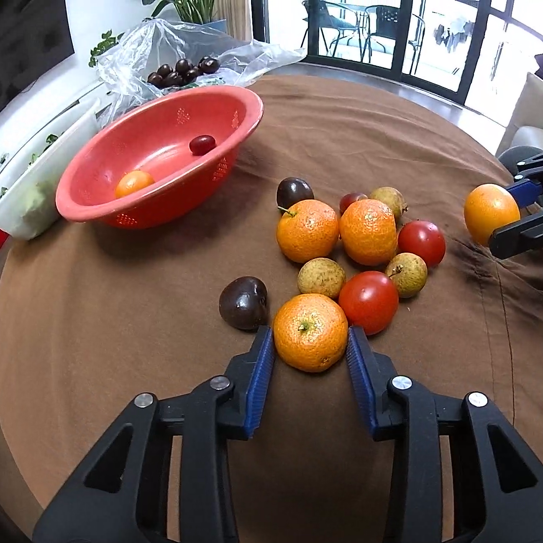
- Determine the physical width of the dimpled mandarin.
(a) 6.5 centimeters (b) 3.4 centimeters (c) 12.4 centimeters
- b
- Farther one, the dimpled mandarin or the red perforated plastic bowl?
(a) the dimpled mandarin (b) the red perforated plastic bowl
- b
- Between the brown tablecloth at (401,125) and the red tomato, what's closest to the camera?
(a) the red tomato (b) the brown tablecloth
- a
